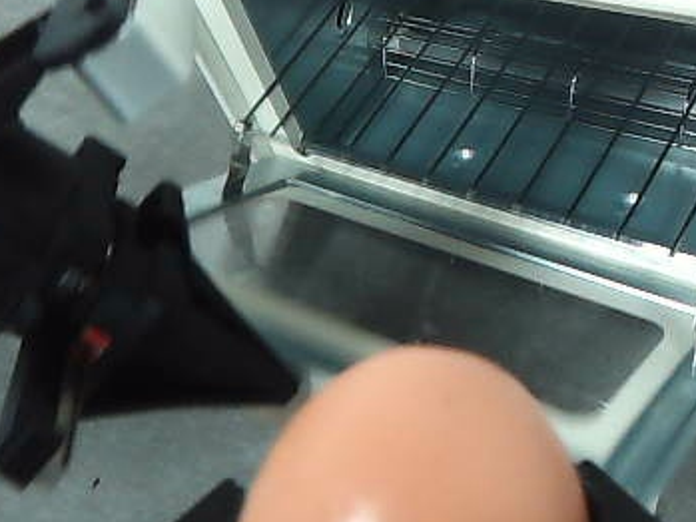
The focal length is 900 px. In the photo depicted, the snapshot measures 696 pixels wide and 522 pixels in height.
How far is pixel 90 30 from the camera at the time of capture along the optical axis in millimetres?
249

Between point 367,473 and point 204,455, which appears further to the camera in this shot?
point 204,455

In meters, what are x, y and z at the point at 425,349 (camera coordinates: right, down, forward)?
(0.009, 0.011, 0.108)

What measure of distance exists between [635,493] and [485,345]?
0.107m

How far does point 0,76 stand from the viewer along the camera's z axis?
0.827 ft

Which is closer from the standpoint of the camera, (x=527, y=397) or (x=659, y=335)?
(x=527, y=397)

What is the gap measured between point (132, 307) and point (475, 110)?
293mm

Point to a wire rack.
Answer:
[549,110]

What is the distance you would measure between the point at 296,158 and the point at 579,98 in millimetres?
163

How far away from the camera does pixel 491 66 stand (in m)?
0.533

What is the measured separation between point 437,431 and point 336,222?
44.2cm

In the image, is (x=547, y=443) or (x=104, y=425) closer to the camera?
(x=547, y=443)

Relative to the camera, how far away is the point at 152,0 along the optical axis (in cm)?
26.4

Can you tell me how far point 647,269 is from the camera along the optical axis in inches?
15.65

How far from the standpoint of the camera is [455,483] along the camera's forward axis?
0.290 ft

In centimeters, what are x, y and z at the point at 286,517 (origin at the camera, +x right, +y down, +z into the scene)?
(-0.6, 2.6, 9.2)

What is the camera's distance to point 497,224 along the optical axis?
45.1cm

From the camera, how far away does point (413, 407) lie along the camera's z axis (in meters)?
0.096
